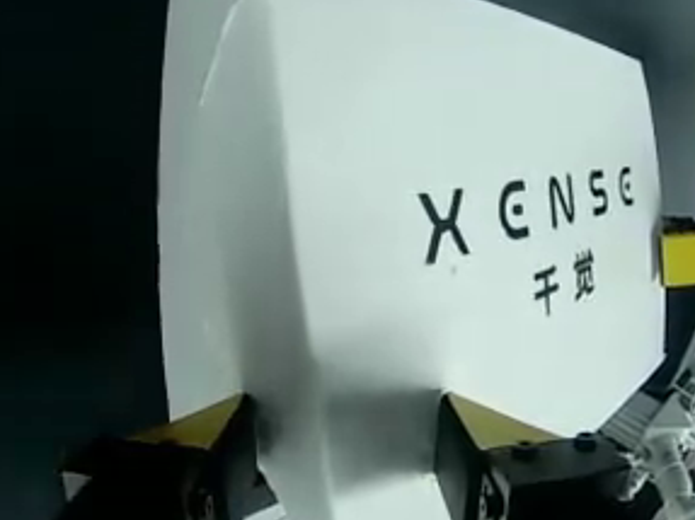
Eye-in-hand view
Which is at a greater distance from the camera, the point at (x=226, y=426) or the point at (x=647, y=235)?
point at (x=647, y=235)
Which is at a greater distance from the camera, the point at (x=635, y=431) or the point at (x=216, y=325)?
point at (x=635, y=431)
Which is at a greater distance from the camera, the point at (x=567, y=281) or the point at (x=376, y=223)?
point at (x=567, y=281)
